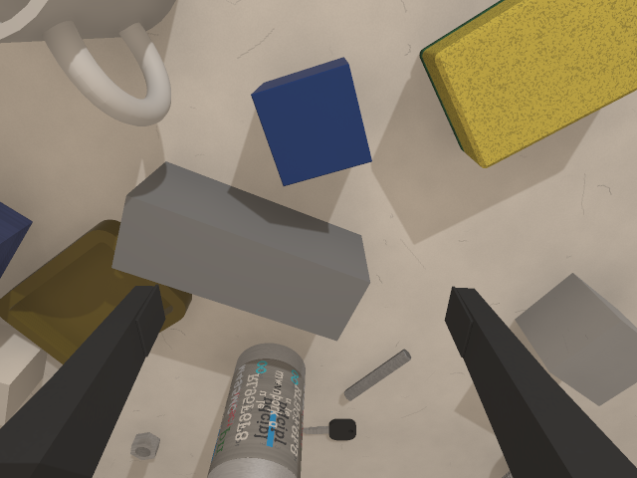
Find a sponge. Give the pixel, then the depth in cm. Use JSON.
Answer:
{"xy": [531, 71], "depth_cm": 16.7}

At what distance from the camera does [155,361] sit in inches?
11.43

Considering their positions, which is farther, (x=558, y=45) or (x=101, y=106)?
(x=558, y=45)

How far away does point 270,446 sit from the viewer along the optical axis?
0.214 metres

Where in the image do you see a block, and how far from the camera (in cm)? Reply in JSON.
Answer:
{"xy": [241, 251], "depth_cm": 18.9}

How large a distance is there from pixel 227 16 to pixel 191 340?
203 millimetres

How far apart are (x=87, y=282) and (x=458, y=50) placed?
24.6cm

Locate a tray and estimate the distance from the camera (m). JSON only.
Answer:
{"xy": [79, 294], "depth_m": 0.259}

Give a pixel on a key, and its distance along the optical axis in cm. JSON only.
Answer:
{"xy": [335, 429], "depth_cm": 31.8}

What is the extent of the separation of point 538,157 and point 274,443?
0.691 feet

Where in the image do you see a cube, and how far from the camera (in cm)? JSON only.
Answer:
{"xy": [582, 340], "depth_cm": 22.3}

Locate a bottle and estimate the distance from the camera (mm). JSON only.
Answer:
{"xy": [262, 416], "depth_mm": 228}

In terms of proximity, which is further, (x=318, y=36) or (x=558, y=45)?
(x=318, y=36)

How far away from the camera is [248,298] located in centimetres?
20.1

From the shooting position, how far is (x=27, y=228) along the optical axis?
9.32 inches

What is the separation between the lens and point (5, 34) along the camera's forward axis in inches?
4.28

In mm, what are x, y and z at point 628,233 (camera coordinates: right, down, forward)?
(185, -3, 239)

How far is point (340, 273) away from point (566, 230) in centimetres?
14.5

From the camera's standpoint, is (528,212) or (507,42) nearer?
(507,42)

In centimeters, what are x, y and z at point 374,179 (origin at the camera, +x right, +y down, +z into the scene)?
(3.1, -3.3, 22.5)

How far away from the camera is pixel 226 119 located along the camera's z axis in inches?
8.28

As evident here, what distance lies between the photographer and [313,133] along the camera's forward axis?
0.564 feet

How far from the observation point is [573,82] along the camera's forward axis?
0.169 meters
